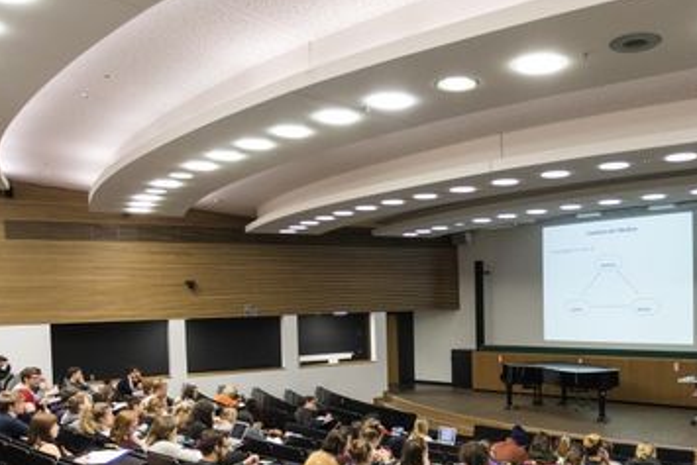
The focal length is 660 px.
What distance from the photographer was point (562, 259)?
1504cm

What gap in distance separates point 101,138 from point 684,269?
435 inches

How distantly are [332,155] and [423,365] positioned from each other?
1082 centimetres

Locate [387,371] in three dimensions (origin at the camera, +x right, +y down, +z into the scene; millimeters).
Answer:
(1141, 3931, 18217)

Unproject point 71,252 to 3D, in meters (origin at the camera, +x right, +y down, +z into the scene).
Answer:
(-5.02, 0.47, 13.29)

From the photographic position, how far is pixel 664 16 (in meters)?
3.88

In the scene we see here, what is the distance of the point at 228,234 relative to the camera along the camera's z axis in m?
15.2

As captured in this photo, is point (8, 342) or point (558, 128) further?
point (8, 342)

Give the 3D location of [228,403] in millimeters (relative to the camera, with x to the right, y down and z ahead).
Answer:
(-1965, 2916, 11290)

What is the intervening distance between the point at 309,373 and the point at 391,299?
2916 millimetres

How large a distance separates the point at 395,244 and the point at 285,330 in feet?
12.2

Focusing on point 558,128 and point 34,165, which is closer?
point 558,128

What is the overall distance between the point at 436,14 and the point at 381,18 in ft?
1.58

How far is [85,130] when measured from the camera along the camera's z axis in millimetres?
8868

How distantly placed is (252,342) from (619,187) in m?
9.32

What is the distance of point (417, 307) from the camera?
57.6 feet

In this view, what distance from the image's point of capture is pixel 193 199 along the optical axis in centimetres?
1155

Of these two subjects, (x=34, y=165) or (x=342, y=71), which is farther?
(x=34, y=165)

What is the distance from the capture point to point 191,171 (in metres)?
9.05

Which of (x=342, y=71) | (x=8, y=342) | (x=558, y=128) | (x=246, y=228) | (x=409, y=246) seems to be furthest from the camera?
(x=409, y=246)

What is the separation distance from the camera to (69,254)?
43.5 ft

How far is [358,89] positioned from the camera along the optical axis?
215 inches

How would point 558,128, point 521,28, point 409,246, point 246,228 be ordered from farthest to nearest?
point 409,246 > point 246,228 > point 558,128 > point 521,28
